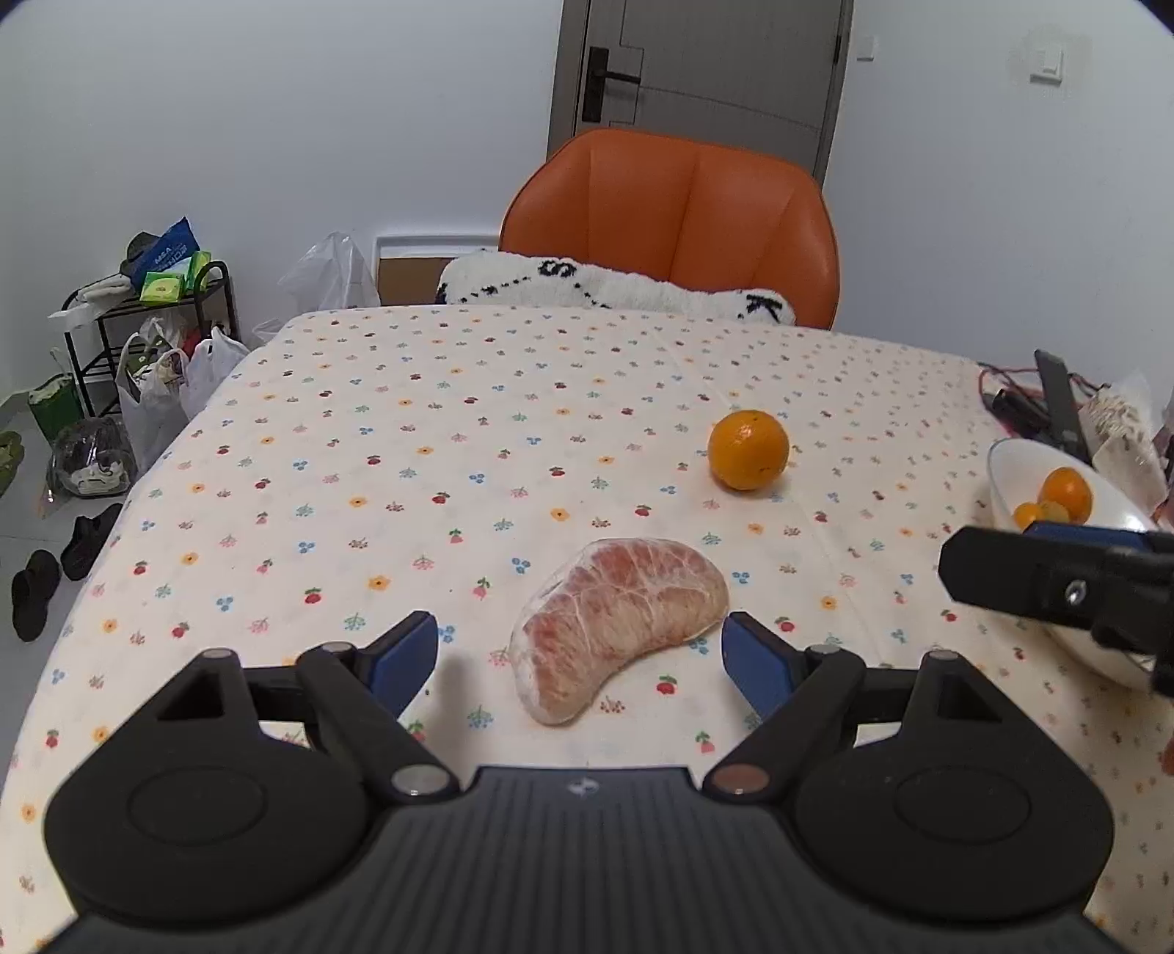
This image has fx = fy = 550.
How wide do my fingers need to spread to hold the peeled pink pomelo segment at column 617, row 624 in mm? No need to be exact.

40 millimeters.

What depth would a depth sensor at the camera report for the orange chair at column 676, row 213 in mm? No need to be exact.

718 millimeters.

what is distance of the peeled pink pomelo segment at column 617, row 624 to the camera
[mm] No need to be exact.

175 millimeters.

Depth to the white bowl at column 1028, row 470, please. [mm] No need to be exact.

265 millimeters.

